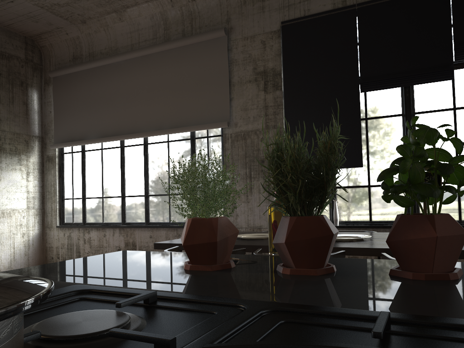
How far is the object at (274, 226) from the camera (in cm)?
115.4
